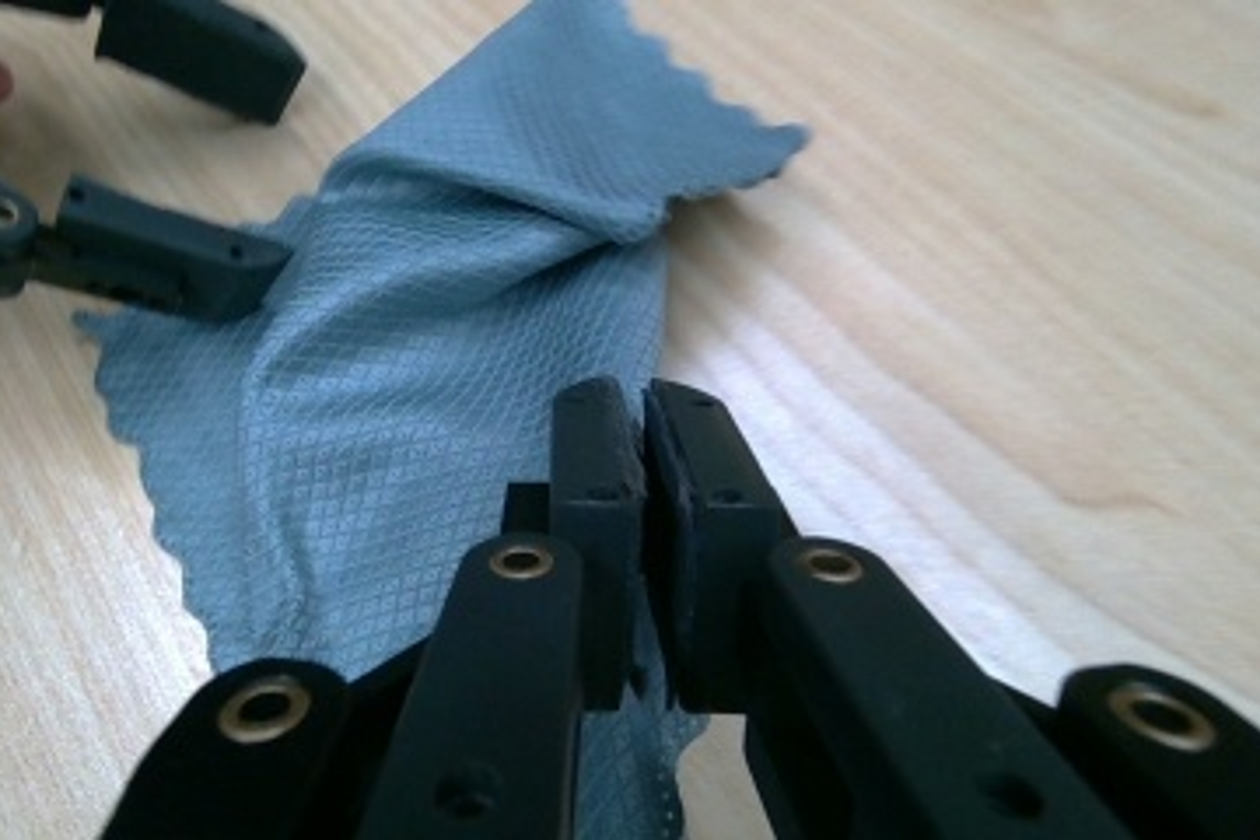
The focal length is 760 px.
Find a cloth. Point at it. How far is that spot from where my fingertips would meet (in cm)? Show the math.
Where the fingertips would meet: at (629, 464), depth ≈ 11.2 cm
Cloth: at (337, 421), depth ≈ 12.8 cm
Forward = object depth − fingertip depth = 12.8 − 11.2 = 1.6 cm
Right of the fingertips ≈ -4.8 cm
Down from the fingertips ≈ -0.6 cm
Total distance = √(forward² + right² + down²) = √(1.6² + (-4.8)² + (-0.6)²) = 5.1 cm
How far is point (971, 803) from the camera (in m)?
0.046
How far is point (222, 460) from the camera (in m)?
0.152
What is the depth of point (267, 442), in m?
0.127
